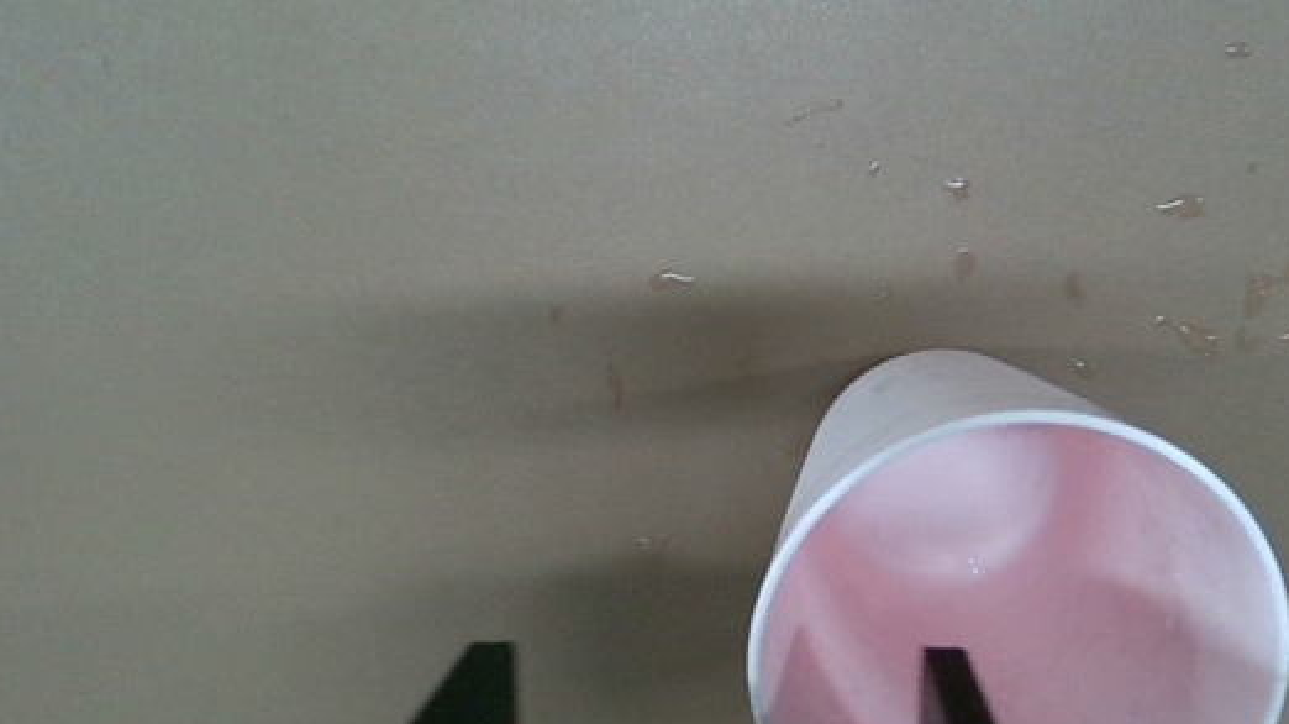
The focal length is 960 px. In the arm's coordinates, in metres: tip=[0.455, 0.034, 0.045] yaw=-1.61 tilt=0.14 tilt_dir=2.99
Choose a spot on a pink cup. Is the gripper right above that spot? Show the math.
Pink cup: pixel (976, 512)
Going straight down, the gripper lands at: (737, 542)
Offset right in the picture ≈ 0.055 m
Offset up in the picture ≈ 0.007 m
Picture right, in the arm's axes = (cos(yaw), sin(yaw)) = (cos(-1.61), sin(-1.61)) = (-0.039, -0.999)
Picture up, in the arm's axes = (-sin(yaw), cos(yaw)) = (0.999, -0.039)
Move = offset right × picture right + offset up × picture up = 0.055 × (-0.039, -0.999) + 0.007 × (0.999, -0.039) = (0.005, -0.055) m
Goal = tip + move = (0.455, 0.034) + (0.005, -0.055) = (0.460, -0.021) m
Length of the move = √(0.005² + (-0.055)²) = 0.055 m
Lined up (within 0.02 m)? 0.055 ≥ 0.02, so no
